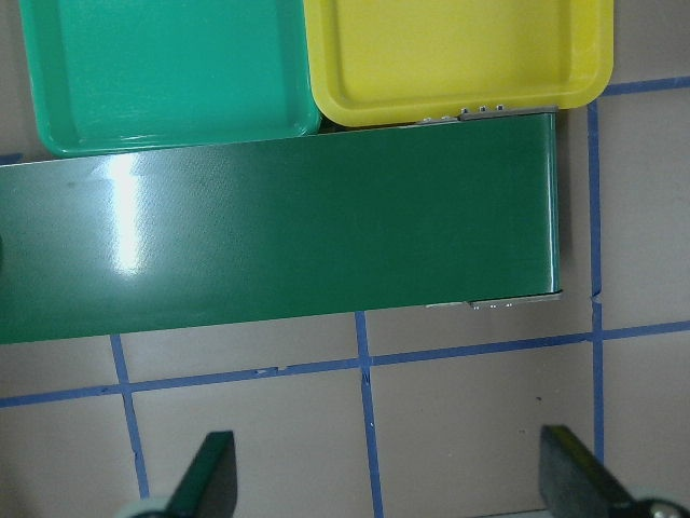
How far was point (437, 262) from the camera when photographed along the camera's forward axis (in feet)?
1.388

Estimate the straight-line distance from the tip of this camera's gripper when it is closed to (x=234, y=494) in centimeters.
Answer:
4.8

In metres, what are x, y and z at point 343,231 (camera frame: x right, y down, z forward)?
(-0.003, -0.023, 0.418)

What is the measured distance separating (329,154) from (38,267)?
10.21 inches

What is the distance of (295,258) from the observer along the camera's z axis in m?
0.421

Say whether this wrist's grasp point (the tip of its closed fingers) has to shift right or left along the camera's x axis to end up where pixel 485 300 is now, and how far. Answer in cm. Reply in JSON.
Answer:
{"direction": "right", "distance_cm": 10.7}

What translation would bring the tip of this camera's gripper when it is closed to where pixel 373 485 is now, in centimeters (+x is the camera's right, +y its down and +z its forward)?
(1.7, 18.5, 37.8)

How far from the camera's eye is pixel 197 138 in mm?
469

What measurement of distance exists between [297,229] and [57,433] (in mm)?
349

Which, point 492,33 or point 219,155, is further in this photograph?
point 492,33

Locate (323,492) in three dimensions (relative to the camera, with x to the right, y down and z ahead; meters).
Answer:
(-0.025, 0.251, 0.540)

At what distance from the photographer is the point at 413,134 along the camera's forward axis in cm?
40.7

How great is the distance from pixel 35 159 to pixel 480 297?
1.411 ft

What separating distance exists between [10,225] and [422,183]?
1.116ft

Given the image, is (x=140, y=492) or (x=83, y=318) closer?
(x=83, y=318)

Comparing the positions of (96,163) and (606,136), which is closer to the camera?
(96,163)

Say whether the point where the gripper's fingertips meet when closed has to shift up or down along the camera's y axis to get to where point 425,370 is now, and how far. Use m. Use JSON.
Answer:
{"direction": "down", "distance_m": 0.057}

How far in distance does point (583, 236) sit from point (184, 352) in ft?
1.359

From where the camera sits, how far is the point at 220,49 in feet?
1.499

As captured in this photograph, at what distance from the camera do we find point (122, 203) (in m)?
0.411

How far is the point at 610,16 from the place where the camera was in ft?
1.428

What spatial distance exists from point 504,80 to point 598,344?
0.282 m

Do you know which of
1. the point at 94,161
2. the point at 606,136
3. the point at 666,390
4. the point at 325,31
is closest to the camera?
the point at 94,161

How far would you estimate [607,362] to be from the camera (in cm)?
51.9

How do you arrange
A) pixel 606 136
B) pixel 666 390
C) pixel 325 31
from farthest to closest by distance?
pixel 666 390
pixel 606 136
pixel 325 31

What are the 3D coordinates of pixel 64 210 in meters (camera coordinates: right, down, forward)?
(-0.232, -0.040, 0.410)

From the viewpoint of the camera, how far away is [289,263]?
0.421 meters
